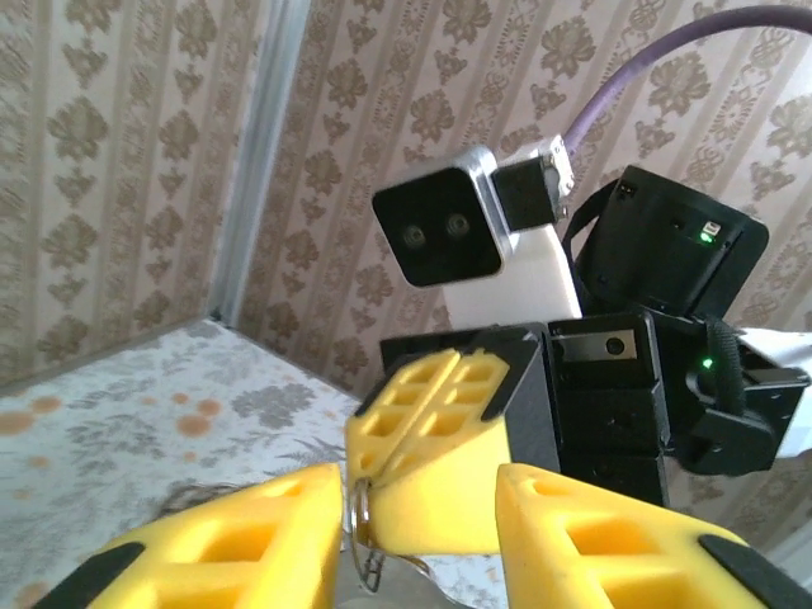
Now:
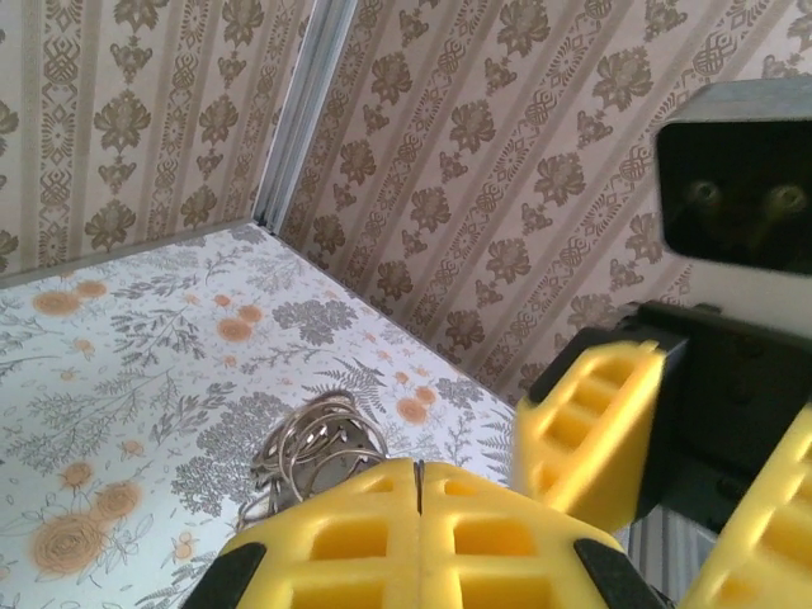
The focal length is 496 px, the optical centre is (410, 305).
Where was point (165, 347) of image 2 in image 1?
[122, 451]
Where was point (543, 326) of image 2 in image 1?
hidden
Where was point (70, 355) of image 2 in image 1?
[24, 474]
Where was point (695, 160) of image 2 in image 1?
moved
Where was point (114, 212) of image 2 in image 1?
[67, 326]
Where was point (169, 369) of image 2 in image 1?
[127, 474]
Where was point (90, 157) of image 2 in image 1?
[40, 279]
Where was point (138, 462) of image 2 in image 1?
hidden
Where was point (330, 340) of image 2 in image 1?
[290, 423]
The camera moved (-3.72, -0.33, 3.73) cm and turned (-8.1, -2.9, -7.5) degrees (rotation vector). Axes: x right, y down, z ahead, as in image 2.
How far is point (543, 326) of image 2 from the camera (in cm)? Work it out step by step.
Match in image 1: hidden, so can't triangulate
Depth by eye ≈ 73.1 cm
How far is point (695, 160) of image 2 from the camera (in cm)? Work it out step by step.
Match in image 1: it moved, so can't triangulate
Depth by eye ≈ 12.3 cm
